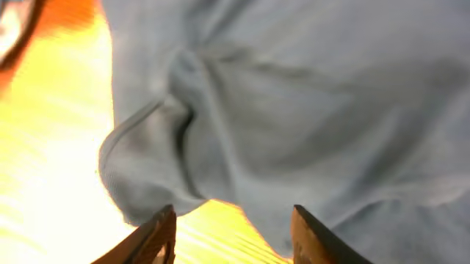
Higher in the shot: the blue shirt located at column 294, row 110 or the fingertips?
In the shot, the blue shirt located at column 294, row 110 appears higher than the fingertips.
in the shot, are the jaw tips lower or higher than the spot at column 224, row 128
The jaw tips are lower in the shot.
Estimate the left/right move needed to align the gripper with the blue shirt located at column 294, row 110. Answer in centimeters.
Around 4.8 centimeters right.
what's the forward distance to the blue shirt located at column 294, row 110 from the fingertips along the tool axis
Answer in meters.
That'd be 0.110 meters.
